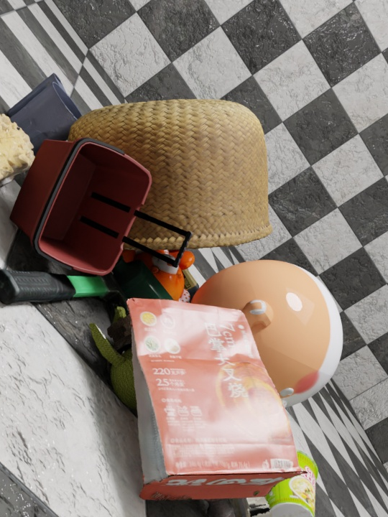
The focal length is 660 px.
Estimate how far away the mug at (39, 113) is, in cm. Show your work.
Endpoints: (10, 120), (61, 83)
Actual size ≈ 10.0 cm
Size in the image = √((61 - 10)² + (120 - 83)²) = 63 px
Distance from the camera = focal length · actual size / size in the image = 660 · 10.0 / 63 = 104.8 cm
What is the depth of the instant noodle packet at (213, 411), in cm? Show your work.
Endpoints: (213, 305), (213, 500)
Actual size ≈ 21.4 cm
Size in the image = 500 - 305 = 195 px
Distance from the camera = focal length · actual size / size in the image = 660 · 21.4 / 195 = 72.4 cm
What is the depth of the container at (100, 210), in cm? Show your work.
Endpoints: (25, 234), (191, 234)
Actual size ≈ 19.2 cm
Size in the image = 191 - 25 = 166 px
Distance from the camera = focal length · actual size / size in the image = 660 · 19.2 / 166 = 76.3 cm
